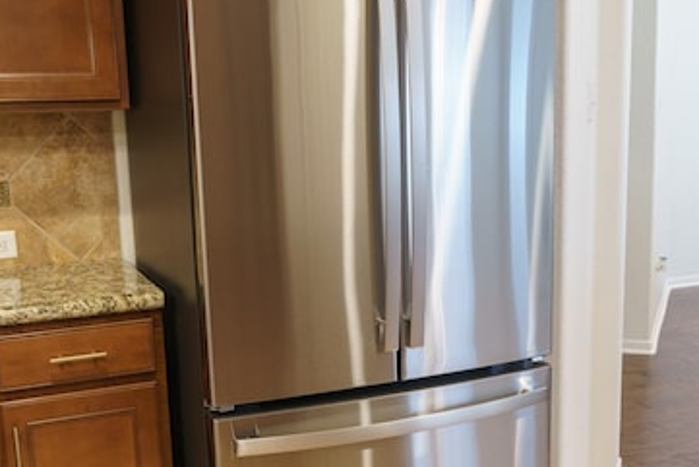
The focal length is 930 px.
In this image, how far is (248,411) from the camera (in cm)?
205

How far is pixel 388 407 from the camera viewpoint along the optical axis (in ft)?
7.00

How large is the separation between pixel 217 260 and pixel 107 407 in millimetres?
550

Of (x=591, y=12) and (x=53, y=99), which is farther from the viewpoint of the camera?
(x=591, y=12)

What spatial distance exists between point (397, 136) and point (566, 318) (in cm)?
87

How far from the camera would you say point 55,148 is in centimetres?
272

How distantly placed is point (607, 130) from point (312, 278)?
142 centimetres

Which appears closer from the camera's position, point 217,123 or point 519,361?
point 217,123

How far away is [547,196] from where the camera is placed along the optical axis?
229cm

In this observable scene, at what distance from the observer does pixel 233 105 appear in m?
1.93

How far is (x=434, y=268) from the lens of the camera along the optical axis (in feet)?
6.99

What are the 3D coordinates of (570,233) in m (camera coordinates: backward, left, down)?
(-2.57, -0.61, 0.00)

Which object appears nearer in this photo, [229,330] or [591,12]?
[229,330]

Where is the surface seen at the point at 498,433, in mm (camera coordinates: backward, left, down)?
(-2281, -371, 496)

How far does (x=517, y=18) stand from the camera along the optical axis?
2175 mm

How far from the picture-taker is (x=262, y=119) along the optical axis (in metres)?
1.95

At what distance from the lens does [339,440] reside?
2.08 meters

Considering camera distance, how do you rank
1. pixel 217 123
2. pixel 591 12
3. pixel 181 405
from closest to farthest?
pixel 217 123 < pixel 181 405 < pixel 591 12

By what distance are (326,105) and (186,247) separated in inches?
17.8

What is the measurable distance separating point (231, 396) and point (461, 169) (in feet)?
2.39

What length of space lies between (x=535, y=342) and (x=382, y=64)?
82 cm

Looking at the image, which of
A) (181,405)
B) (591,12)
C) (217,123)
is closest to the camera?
(217,123)

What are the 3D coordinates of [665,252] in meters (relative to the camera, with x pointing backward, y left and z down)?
(-6.25, -2.13, 0.13)
